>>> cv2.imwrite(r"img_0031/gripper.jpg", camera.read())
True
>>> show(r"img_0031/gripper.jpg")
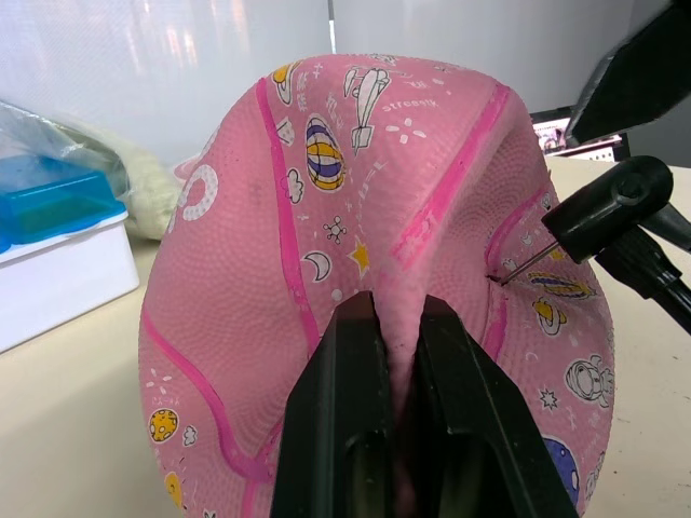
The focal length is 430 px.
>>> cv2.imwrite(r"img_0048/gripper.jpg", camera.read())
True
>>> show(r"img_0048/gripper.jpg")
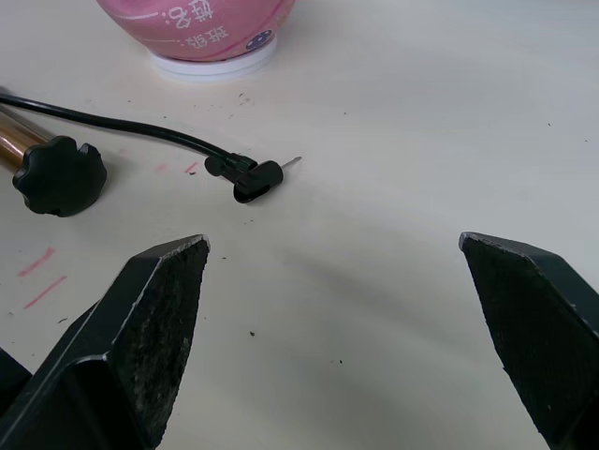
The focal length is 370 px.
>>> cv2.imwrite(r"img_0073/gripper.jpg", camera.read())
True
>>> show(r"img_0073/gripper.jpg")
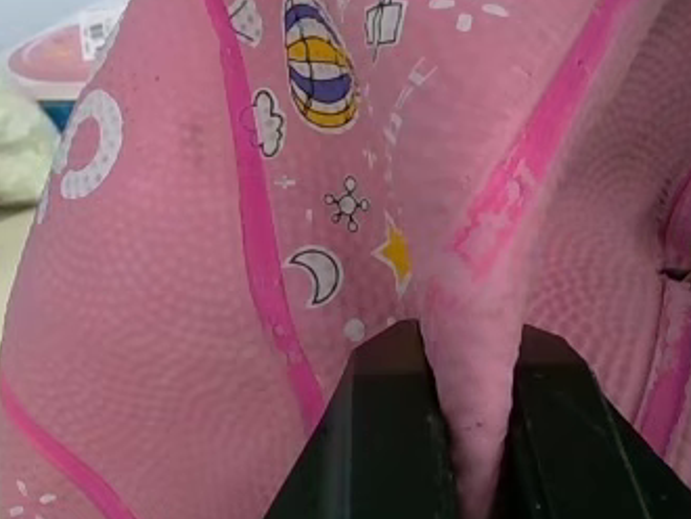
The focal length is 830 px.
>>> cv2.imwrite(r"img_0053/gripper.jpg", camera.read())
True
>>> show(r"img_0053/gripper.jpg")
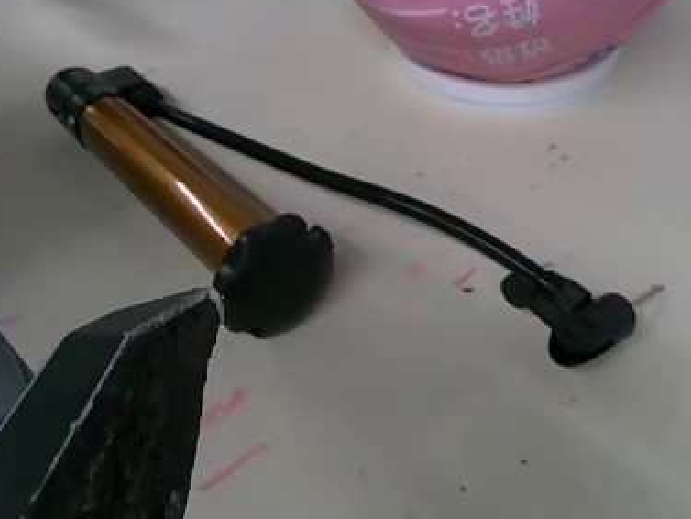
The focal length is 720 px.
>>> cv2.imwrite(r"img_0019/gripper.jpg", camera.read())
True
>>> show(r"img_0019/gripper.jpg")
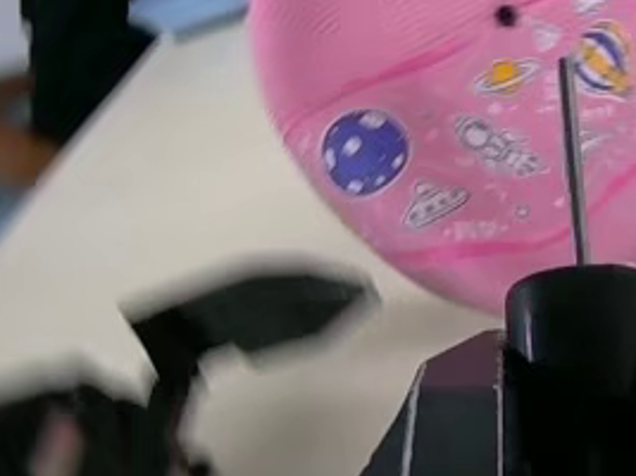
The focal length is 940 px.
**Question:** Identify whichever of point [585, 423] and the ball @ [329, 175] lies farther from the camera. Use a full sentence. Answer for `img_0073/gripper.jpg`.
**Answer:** From the camera's viewpoint, the farther of point [585, 423] and the ball @ [329, 175] is the ball @ [329, 175].

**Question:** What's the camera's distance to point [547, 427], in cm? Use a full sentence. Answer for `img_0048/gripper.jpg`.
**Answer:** Relative to the camera, point [547, 427] sits at a depth of 6.8 cm.

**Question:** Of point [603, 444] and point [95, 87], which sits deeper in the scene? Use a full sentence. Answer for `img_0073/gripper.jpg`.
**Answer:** Of point [603, 444] and point [95, 87], the more distant from the viewpoint is point [95, 87].

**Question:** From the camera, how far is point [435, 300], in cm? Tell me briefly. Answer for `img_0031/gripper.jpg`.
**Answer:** Point [435, 300] lies at roughly 8.2 cm from the camera.

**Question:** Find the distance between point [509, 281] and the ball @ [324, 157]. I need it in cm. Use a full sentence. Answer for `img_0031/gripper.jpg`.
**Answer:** The straight-line distance between point [509, 281] and the ball @ [324, 157] is 6.6 cm.

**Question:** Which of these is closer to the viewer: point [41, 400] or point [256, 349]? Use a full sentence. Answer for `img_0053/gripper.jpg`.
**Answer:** Between point [41, 400] and point [256, 349], the one that comes first in depth is point [41, 400].

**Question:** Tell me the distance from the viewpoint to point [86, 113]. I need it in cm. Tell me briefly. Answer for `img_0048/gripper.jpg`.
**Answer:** The depth at point [86, 113] is 27.0 cm.

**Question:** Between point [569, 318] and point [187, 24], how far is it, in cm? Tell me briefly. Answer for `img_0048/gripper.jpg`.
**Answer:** The distance of point [187, 24] from point [569, 318] is about 27.4 cm.

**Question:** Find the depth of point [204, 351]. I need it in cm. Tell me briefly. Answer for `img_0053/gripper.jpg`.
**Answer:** The range from the camera to point [204, 351] is 9.8 cm.

